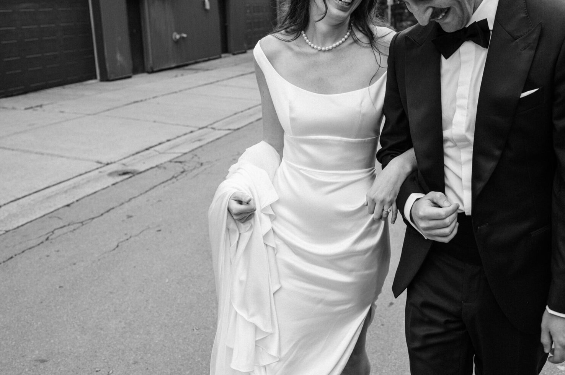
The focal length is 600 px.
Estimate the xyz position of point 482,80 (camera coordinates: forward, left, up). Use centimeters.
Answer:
(170, -57, 30)

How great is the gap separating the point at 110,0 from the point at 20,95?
3.56 m

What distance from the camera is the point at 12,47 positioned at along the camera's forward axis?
11921 mm

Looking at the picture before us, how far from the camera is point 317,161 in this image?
2.44 m

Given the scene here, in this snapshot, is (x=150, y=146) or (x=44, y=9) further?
(x=44, y=9)

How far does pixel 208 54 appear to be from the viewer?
1893 cm

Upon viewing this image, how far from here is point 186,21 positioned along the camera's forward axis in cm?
1755

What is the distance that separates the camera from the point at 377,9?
2.54 m

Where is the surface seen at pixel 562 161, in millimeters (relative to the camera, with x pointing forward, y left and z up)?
(1623, -761, 70)

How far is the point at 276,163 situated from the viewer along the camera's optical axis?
2.63 m

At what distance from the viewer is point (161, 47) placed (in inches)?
644

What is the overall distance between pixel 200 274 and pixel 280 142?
6.57ft

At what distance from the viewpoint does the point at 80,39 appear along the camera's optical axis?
13.8m

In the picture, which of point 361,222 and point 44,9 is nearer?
point 361,222

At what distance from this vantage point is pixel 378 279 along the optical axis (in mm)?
2534

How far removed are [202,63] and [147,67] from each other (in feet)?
8.85

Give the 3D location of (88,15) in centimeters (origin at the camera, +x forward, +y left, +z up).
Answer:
(1403, 453, 403)

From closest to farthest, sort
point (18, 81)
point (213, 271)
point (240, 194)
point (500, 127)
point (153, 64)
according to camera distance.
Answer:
1. point (500, 127)
2. point (240, 194)
3. point (213, 271)
4. point (18, 81)
5. point (153, 64)

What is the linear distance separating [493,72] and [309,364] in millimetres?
1369

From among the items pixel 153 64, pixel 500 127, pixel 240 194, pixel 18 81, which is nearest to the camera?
pixel 500 127

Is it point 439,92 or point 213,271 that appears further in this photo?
point 213,271

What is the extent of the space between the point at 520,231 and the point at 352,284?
2.69ft

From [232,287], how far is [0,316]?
2241 mm
